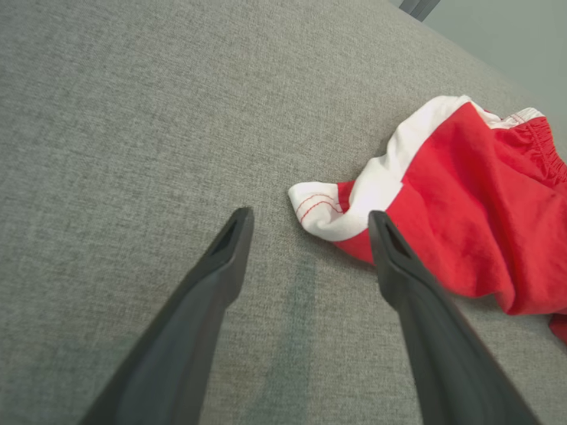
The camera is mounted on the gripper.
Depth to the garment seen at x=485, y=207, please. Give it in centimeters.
14.7
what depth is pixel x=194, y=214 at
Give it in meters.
0.115
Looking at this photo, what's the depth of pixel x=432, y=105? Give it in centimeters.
15.4
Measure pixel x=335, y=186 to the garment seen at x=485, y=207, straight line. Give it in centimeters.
8.5
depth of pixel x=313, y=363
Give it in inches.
4.5
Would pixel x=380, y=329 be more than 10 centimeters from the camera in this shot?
Yes.
